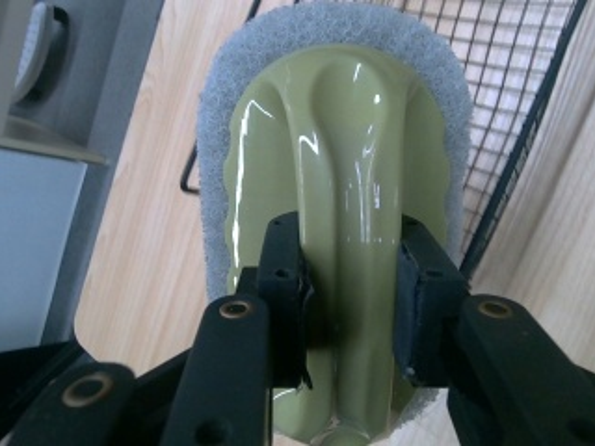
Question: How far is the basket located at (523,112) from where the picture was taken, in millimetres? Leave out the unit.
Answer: 242

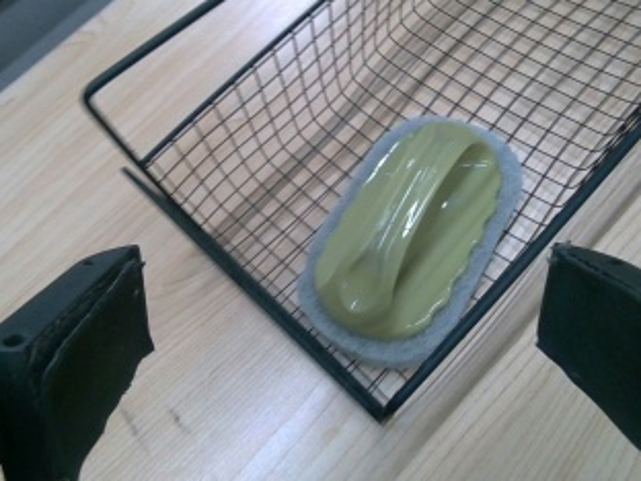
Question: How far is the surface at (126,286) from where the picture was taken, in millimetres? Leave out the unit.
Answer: 81

